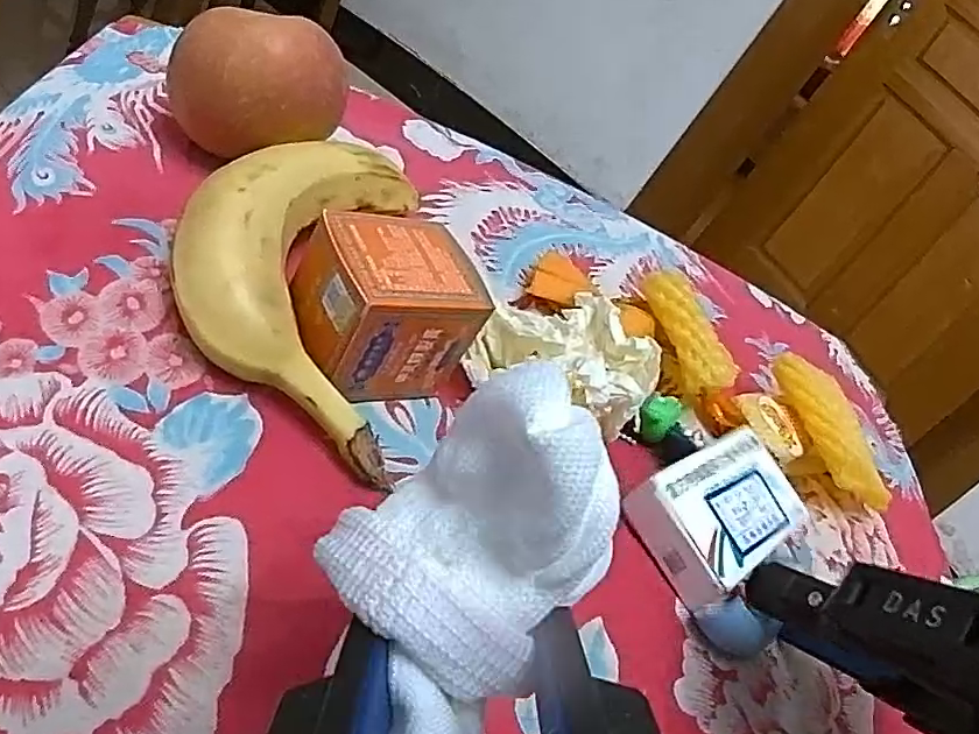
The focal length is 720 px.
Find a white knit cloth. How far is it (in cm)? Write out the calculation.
Position in the image: (494, 536)
Endpoints: (340, 517), (535, 624)
Size in the image = sqrt((535 - 340)^2 + (624 - 517)^2) = 222 px
Real size ≈ 3.6 cm
Depth = focal length * real size / size in the image = 720 * 3.6 / 222 = 11.7 cm
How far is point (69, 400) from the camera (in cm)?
17.9
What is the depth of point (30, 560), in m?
0.148
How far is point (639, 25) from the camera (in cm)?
132.3
